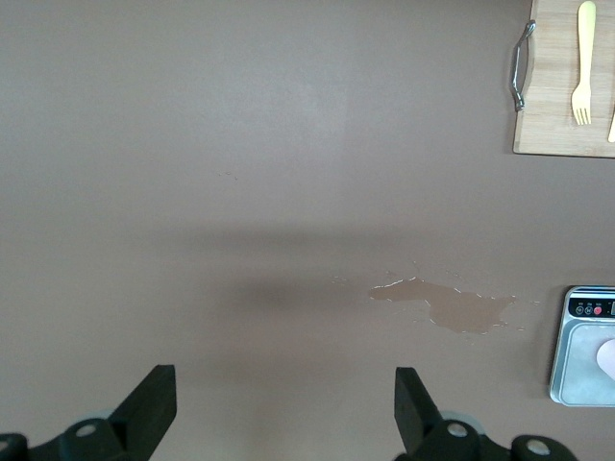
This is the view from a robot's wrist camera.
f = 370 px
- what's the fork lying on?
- The fork is on a light wooden board with a metal handle.
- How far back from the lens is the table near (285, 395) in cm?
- 61.4 centimeters
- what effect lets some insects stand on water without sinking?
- Surface tension
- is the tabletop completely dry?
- No, there's a puddle of liquid on it.
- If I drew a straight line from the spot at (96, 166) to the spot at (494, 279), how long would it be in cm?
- 62.4 centimeters
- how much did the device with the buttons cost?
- Can't tell from the photo
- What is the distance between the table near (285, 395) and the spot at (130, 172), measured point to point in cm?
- 42.6 centimeters
